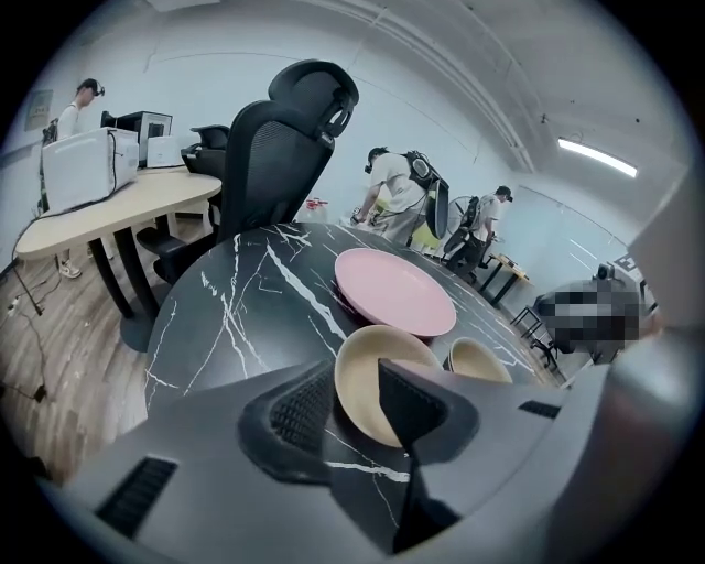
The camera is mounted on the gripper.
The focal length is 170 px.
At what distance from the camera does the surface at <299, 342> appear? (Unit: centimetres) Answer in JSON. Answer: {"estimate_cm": 18}
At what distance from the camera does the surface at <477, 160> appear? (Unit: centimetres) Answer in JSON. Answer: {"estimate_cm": 214}
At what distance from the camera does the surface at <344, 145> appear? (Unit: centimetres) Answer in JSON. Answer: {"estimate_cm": 165}
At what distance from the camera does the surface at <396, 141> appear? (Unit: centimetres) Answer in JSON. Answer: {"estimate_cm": 174}
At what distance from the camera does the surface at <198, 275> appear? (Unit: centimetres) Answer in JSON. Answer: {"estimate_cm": 20}
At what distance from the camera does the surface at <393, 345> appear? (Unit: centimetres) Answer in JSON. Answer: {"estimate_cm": 18}
